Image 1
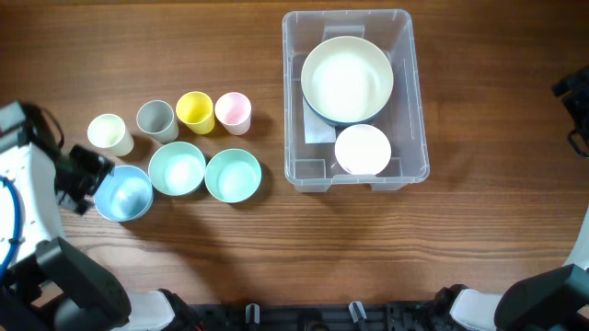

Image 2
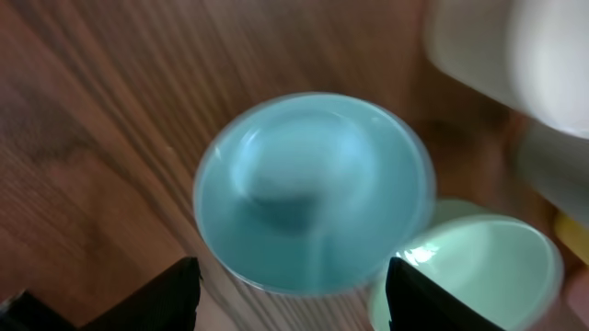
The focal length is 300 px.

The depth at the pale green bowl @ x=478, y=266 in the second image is 235 millimetres.
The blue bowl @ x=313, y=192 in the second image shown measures 128 millimetres across.
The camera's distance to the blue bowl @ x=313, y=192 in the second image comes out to 203 millimetres.
